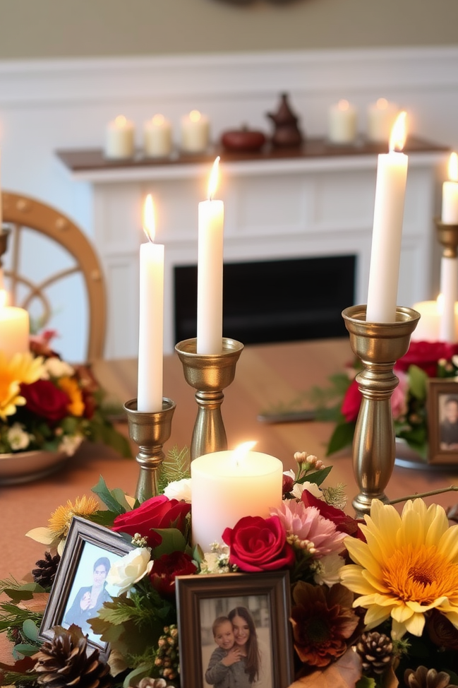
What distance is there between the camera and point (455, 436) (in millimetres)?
1438

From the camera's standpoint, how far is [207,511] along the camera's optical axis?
0.85 m

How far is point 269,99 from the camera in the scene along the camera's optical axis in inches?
140

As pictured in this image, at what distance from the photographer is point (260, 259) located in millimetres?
3388

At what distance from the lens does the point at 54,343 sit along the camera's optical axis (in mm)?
3533

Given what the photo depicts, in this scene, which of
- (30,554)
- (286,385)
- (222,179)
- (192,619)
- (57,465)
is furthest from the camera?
(222,179)

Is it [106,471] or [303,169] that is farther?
[303,169]

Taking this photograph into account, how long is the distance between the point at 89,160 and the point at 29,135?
30cm

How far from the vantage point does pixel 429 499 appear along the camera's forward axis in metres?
1.37

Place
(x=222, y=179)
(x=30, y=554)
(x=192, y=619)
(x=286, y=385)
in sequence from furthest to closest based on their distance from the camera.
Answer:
(x=222, y=179) → (x=286, y=385) → (x=30, y=554) → (x=192, y=619)

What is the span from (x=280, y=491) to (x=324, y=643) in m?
0.12

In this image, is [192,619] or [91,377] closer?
[192,619]

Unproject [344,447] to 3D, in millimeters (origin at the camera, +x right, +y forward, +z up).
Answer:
(158, 1514, -141)

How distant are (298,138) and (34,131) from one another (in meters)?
0.79

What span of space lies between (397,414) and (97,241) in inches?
73.4

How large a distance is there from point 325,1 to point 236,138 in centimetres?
63

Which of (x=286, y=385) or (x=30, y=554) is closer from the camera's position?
(x=30, y=554)

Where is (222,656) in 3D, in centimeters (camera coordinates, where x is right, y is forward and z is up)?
(0, 79, -23)

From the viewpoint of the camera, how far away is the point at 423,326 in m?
1.54

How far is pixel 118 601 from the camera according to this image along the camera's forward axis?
83 centimetres

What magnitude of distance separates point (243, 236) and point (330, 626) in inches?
101

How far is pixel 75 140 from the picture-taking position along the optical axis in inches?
133

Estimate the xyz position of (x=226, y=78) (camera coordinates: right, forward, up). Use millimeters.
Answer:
(-7, 3491, 820)
